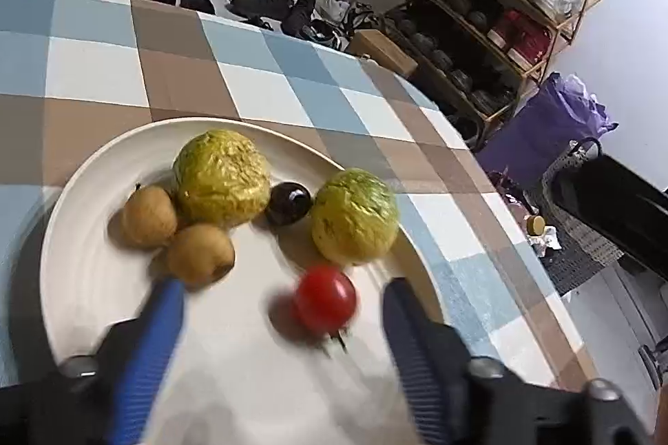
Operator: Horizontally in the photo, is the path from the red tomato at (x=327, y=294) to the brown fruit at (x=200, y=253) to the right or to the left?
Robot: left
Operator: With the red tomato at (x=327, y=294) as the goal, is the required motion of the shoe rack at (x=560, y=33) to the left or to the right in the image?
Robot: left
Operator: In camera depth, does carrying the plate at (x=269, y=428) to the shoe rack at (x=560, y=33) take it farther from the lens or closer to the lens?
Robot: farther
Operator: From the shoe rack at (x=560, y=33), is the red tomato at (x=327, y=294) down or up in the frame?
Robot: down
